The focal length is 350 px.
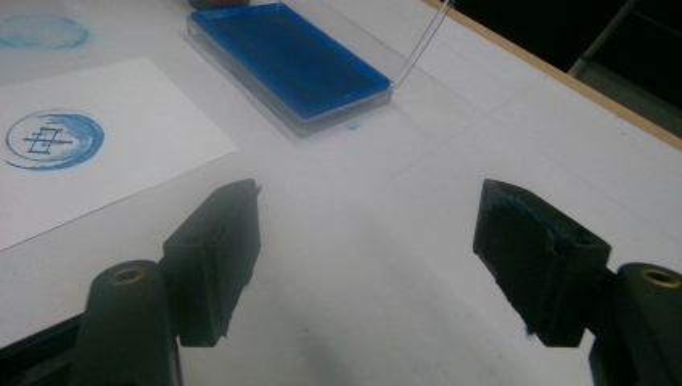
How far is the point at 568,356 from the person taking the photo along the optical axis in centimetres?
15.8

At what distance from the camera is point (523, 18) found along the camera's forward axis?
150.3 centimetres

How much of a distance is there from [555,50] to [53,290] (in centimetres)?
177.4

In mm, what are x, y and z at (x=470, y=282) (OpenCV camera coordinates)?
(64, 44, 173)

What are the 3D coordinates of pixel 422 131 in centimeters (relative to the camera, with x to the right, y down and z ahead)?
(5.8, -4.4, 25.0)

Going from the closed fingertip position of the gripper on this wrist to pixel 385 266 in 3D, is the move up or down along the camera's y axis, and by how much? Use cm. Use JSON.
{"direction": "down", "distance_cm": 2.9}

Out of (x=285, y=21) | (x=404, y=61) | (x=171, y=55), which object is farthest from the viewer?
(x=404, y=61)

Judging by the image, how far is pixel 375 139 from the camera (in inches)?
9.07

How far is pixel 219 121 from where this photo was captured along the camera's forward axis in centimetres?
20.7

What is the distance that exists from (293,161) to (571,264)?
15.4cm

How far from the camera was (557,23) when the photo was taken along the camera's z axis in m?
1.412

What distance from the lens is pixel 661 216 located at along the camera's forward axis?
9.85 inches

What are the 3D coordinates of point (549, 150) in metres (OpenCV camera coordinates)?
(0.164, -0.033, 0.273)

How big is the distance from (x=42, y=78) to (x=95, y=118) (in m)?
0.046

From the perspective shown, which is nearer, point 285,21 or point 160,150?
point 160,150

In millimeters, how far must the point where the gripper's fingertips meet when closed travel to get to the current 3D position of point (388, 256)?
65

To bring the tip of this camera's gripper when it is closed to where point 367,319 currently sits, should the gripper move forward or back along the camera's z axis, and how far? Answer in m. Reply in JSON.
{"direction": "forward", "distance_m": 0.035}

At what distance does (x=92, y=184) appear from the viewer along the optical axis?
160 mm

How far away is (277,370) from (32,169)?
0.142 m

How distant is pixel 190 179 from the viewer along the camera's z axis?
0.570 feet

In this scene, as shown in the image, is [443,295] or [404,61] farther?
[404,61]

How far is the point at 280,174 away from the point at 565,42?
65.38 inches

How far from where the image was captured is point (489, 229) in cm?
9.2

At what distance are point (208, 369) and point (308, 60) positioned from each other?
0.663 ft

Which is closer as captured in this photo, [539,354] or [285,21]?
[539,354]

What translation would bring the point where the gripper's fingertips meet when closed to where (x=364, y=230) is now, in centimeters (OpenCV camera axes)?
(0.3, 1.3, 6.6)

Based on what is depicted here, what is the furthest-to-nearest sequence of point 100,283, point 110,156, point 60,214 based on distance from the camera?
point 110,156 > point 60,214 > point 100,283
